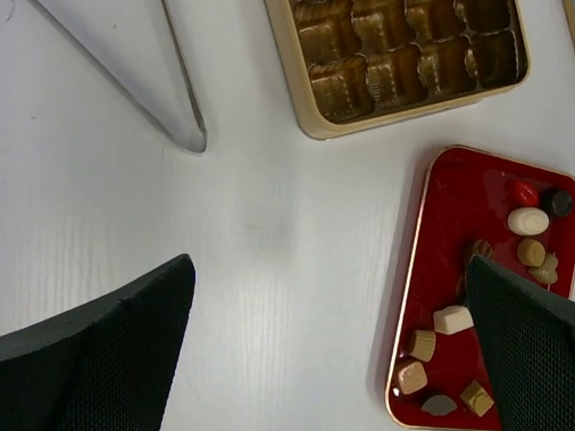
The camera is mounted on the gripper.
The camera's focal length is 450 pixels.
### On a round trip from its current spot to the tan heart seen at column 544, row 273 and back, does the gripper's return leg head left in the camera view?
Yes.

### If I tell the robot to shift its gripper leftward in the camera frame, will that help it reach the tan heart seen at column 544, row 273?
No.

